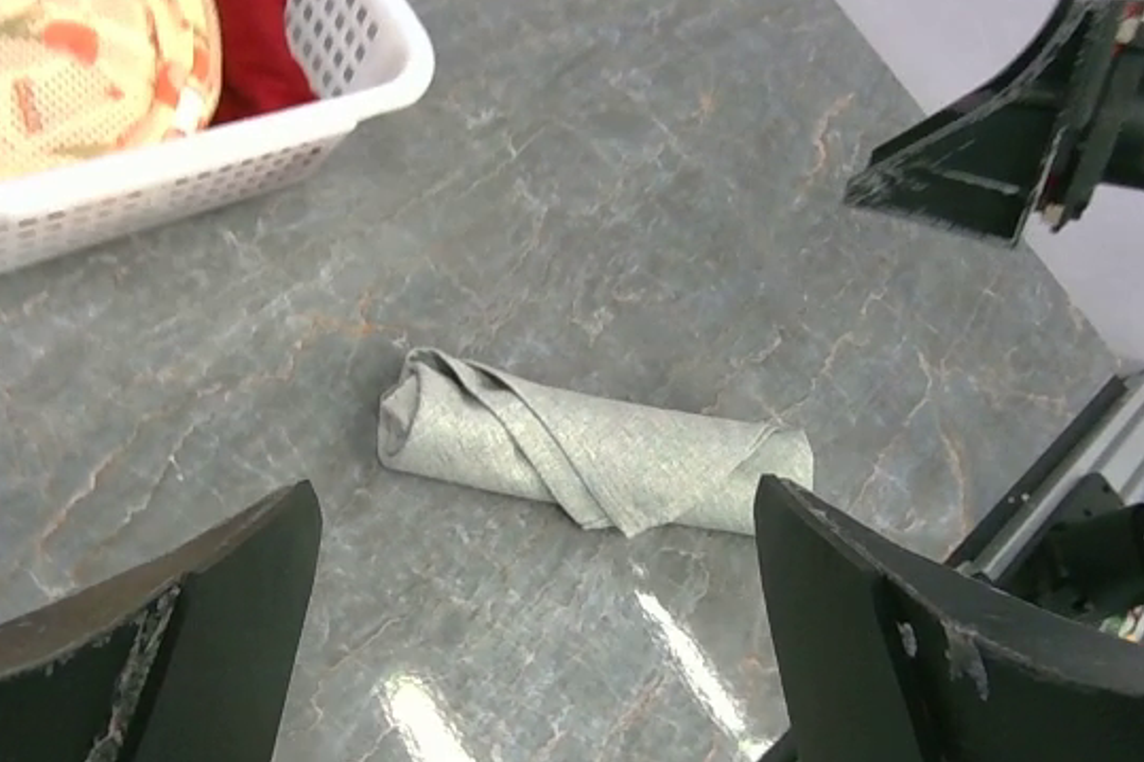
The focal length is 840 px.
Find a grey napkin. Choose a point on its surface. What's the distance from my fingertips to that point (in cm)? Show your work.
Where the fingertips would meet: at (535, 500), depth ≈ 14.9 cm
Grey napkin: at (633, 468), depth ≈ 41.5 cm
Ahead = object depth - fingertip depth = 41.5 - 14.9 = 26.6 cm
Right of the fingertips ≈ 4.6 cm
Down from the fingertips ≈ 1.7 cm
Total distance = √(ahead² + right² + down²) = √(26.6² + 4.6² + 1.7²) = 27.0 cm
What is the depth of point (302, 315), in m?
0.423
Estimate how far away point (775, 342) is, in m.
0.561
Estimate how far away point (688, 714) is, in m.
0.420
